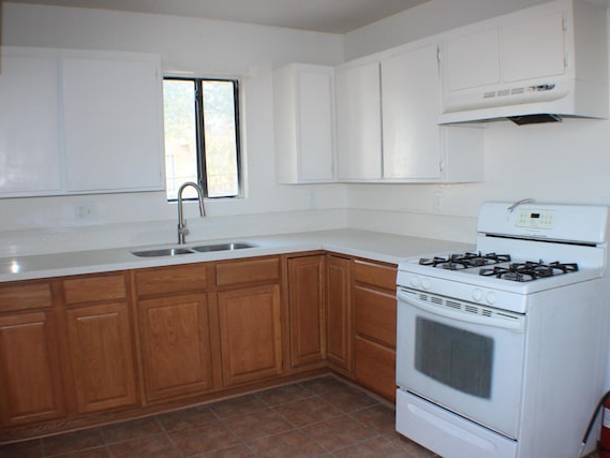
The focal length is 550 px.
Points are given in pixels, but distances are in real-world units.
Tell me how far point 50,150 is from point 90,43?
0.79m

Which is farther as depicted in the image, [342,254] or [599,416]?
[342,254]

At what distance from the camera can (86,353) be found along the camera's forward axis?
9.39ft

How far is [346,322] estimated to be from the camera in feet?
10.9

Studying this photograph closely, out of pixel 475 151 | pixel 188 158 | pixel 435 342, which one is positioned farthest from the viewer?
pixel 188 158

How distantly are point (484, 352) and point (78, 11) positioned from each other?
2969mm

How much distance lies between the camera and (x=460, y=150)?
3.06 meters

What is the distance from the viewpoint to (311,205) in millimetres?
4193

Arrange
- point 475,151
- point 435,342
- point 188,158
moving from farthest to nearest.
point 188,158, point 475,151, point 435,342

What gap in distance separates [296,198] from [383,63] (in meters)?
1.22

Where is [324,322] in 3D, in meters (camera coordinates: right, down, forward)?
(0.12, 0.60, 3.52)

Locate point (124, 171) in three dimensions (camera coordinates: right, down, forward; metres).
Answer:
(-1.05, -0.34, 3.18)

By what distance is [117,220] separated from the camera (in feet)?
11.4

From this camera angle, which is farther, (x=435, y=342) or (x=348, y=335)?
(x=348, y=335)

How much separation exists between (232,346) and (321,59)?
2.26 m

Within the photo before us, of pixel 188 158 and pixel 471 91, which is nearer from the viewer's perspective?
pixel 471 91

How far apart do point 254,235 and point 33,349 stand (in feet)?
5.41

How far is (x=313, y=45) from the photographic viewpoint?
4.13 meters

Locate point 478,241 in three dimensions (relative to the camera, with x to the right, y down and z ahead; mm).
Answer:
(924, 68, 2938)

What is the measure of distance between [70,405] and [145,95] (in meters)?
1.77

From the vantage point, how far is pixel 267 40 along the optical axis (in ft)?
12.9

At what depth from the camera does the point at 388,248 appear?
3168 mm

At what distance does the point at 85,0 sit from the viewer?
316 centimetres
